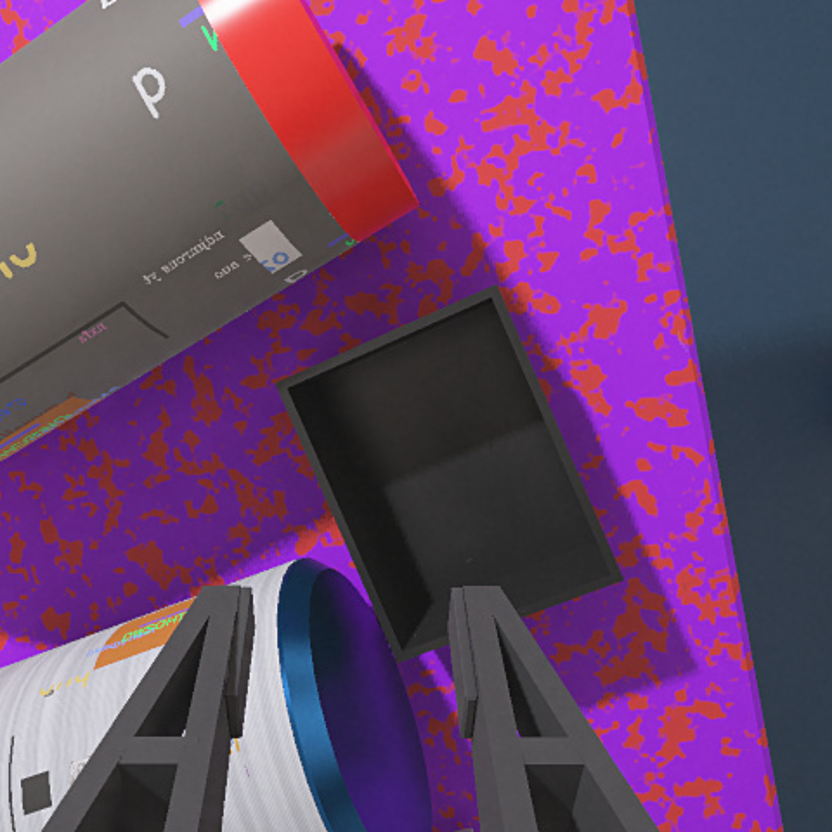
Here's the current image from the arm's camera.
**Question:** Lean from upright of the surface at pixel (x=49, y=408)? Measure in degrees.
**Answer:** 18 deg

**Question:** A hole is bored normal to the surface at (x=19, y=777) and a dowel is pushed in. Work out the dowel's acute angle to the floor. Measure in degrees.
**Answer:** 57 deg

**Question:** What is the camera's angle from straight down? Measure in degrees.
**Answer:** 8 deg

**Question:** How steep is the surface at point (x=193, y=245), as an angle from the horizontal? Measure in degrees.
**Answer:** 44 deg

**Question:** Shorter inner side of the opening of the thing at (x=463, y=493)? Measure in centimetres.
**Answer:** 5 centimetres

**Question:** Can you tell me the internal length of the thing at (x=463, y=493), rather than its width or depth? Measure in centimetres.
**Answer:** 6 centimetres

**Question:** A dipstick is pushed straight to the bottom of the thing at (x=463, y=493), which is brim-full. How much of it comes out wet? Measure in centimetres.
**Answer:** 3 centimetres

